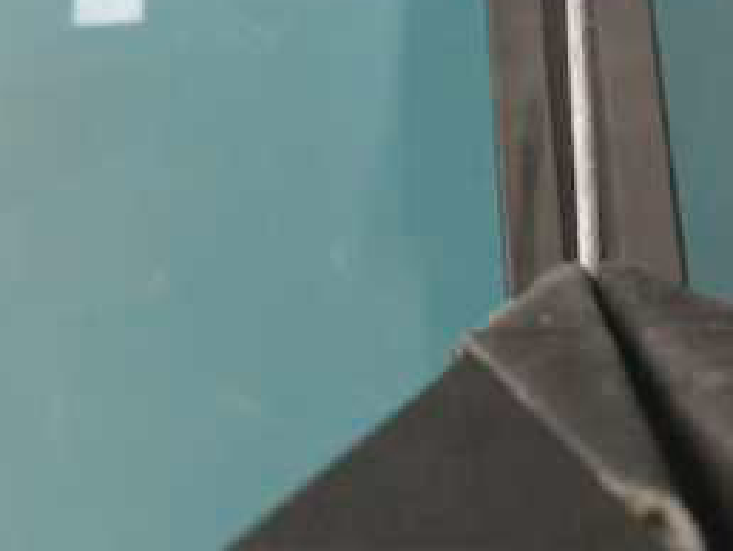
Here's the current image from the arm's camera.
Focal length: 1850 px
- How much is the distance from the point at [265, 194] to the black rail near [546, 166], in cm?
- About 6.0 cm
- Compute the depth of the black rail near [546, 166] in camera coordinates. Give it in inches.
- About 8.2 in
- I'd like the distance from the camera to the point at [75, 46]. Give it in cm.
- About 27.6 cm
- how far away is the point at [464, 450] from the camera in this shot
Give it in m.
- About 0.102 m
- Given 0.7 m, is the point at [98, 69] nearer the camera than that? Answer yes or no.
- Yes
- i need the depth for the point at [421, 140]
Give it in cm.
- About 25.7 cm
